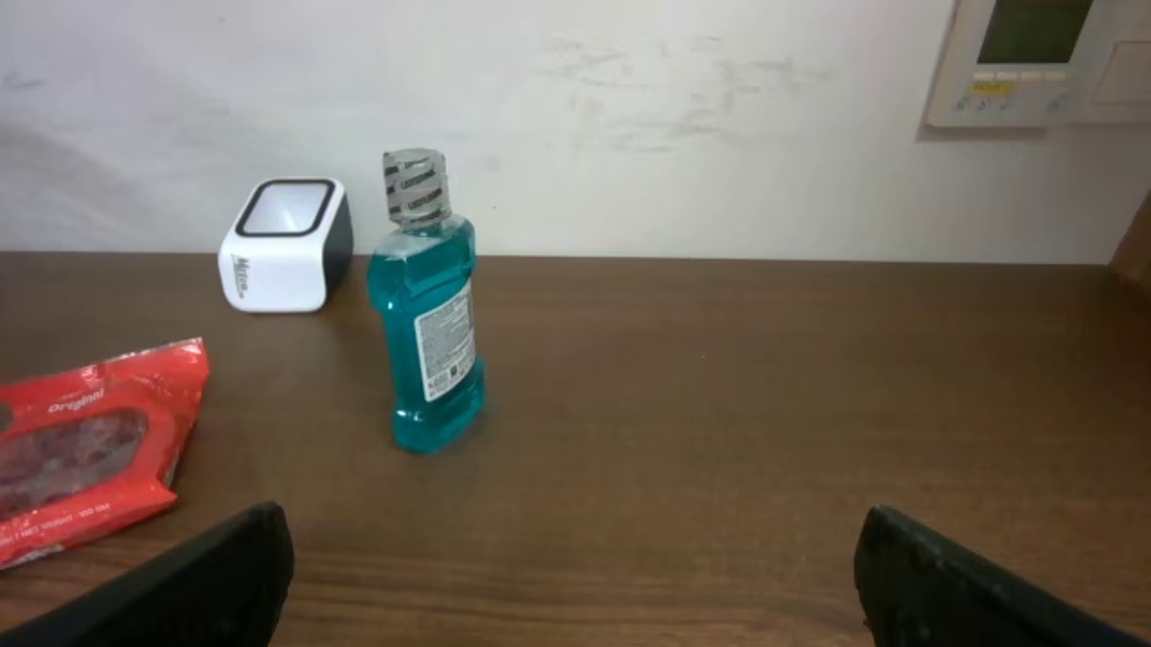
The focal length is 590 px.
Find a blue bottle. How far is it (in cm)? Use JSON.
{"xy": [421, 268], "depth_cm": 30.2}
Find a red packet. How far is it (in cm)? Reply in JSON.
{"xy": [98, 421], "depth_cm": 37.2}
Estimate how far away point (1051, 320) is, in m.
0.513
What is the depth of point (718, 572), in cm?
28.6
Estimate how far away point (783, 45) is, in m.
0.522
